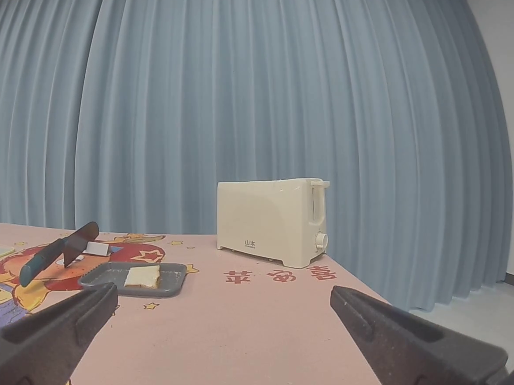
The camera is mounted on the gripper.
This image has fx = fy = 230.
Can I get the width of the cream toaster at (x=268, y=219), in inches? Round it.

Around 6in, I'd say.

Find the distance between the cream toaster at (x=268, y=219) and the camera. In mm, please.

The depth is 426mm.

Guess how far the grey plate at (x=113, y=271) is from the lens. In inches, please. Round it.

That's 15in.

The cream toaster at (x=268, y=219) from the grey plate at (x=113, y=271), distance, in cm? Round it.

30cm

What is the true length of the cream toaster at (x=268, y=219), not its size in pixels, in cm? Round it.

It comes to about 24cm.

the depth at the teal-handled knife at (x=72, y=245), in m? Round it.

The camera is 0.38m from the teal-handled knife at (x=72, y=245).

